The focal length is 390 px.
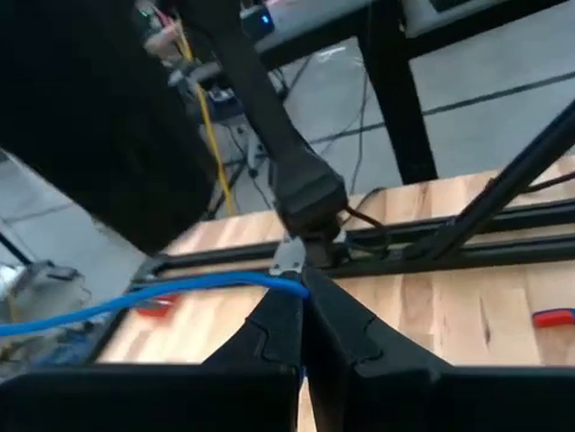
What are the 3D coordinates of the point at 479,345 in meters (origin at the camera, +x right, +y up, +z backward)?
(0.185, -0.124, -0.381)

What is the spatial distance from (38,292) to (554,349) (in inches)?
119.07

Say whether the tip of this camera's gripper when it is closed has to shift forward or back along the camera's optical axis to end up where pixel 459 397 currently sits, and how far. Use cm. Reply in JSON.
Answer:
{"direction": "back", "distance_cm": 7.5}

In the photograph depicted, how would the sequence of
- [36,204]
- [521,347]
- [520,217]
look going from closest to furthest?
[521,347]
[520,217]
[36,204]

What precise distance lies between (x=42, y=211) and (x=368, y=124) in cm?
332.4

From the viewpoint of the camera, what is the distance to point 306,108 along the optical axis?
3.081m

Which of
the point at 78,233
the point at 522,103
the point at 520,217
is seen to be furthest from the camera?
the point at 78,233

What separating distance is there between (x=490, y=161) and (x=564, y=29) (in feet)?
4.447

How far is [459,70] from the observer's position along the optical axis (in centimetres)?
255.1

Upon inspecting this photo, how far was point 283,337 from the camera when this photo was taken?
0.065m

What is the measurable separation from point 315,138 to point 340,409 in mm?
2577

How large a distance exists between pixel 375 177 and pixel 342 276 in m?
1.568

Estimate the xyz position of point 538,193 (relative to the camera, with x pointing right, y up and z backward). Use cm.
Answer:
(30.8, 2.7, -49.1)

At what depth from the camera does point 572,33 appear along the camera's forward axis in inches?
92.26

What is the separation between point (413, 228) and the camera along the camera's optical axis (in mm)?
510

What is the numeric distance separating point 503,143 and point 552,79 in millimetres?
575

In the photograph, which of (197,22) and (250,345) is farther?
(197,22)

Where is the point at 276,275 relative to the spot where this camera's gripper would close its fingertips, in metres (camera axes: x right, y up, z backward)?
(-0.021, -0.062, -0.427)

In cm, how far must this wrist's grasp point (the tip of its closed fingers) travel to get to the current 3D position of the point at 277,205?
35.1

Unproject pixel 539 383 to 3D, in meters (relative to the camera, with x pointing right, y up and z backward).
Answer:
(0.022, -0.015, -0.035)

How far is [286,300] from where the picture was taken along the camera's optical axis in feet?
0.268

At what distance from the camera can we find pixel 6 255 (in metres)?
2.829

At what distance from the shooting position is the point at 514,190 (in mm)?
377

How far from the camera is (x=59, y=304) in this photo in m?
2.365

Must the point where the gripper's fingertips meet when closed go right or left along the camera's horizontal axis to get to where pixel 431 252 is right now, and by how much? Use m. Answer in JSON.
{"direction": "right", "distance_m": 0.163}

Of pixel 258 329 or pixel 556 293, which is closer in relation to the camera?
pixel 258 329

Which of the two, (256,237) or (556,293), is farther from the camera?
(256,237)
